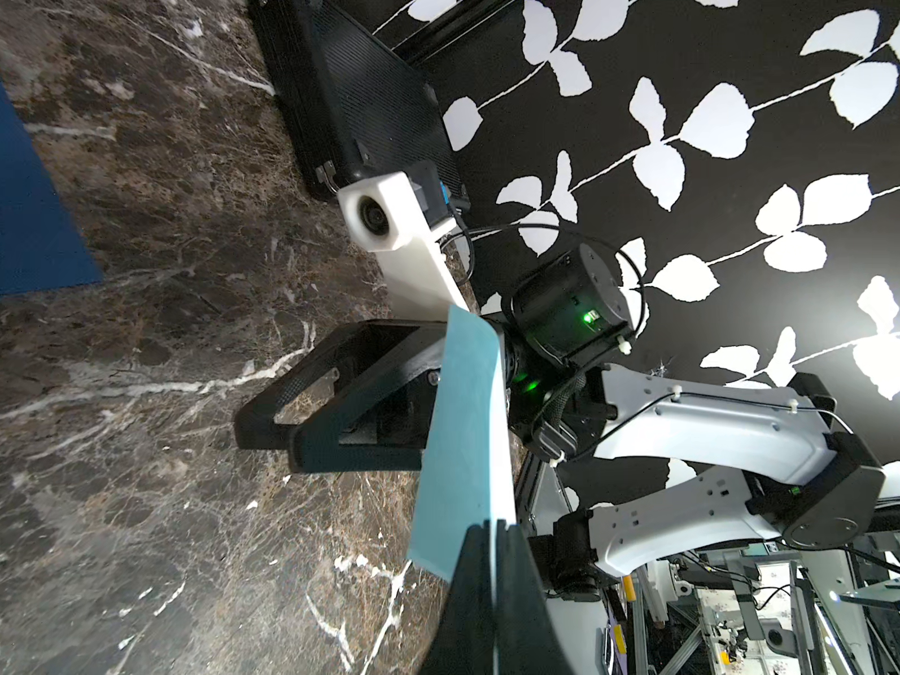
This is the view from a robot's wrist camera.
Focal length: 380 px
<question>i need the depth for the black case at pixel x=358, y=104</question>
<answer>approx. 16.1in</answer>
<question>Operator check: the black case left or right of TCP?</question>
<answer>left</answer>
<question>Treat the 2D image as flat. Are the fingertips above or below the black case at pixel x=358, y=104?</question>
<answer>below</answer>
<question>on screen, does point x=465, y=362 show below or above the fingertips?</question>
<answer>above</answer>
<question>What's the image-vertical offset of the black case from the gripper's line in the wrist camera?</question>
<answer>up by 4.1in</answer>
